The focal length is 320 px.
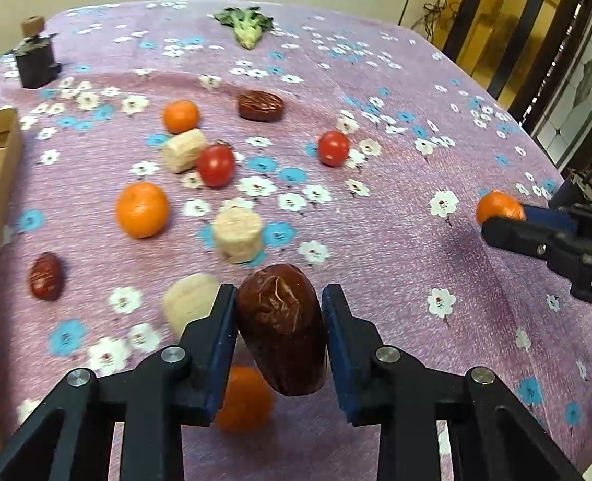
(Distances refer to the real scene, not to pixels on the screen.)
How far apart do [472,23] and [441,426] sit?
1.624 meters

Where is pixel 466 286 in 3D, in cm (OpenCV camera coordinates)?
(12.8, 3.7, 21.5)

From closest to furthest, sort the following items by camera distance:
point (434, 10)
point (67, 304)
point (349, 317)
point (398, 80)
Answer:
point (349, 317)
point (67, 304)
point (398, 80)
point (434, 10)

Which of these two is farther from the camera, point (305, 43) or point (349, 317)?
point (305, 43)

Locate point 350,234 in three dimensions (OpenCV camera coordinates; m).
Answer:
(0.039, -0.004, 0.230)

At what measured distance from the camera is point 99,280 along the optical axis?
0.168m

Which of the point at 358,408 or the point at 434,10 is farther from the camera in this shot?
the point at 434,10

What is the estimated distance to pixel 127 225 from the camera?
0.176 metres

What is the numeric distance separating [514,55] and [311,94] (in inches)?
56.14

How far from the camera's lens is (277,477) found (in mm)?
128

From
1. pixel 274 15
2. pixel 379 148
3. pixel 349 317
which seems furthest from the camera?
pixel 274 15

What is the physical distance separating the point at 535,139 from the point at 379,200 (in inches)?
99.22

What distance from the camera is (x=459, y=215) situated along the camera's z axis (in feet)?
0.762

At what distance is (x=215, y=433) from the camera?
13.5 cm

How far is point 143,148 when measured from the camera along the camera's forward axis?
241 mm

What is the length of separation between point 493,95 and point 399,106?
1.349 metres

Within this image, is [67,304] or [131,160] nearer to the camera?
[67,304]

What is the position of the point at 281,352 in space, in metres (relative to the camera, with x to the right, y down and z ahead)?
(-0.005, 0.037, 0.101)

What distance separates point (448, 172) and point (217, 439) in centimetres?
30.8

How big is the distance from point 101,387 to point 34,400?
11.2 centimetres

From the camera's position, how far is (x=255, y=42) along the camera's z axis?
16.10 inches

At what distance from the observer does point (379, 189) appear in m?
0.265

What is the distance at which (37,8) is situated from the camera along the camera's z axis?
73.6 cm
